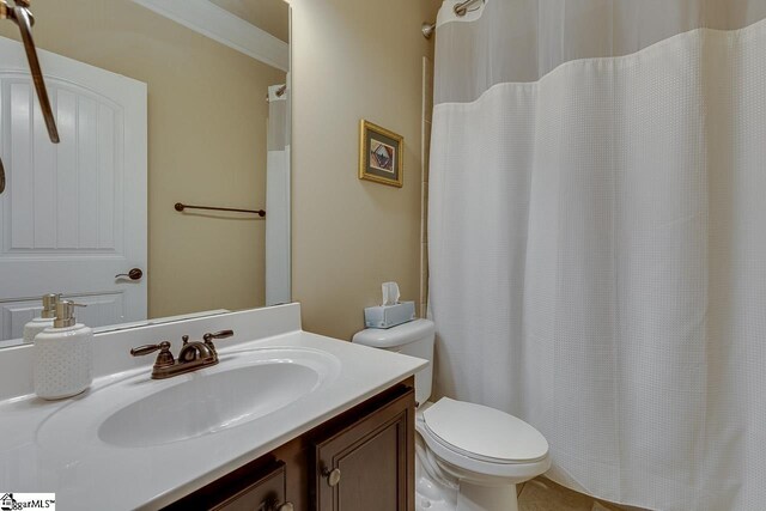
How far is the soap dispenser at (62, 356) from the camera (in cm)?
60.1
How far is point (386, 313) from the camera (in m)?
1.35
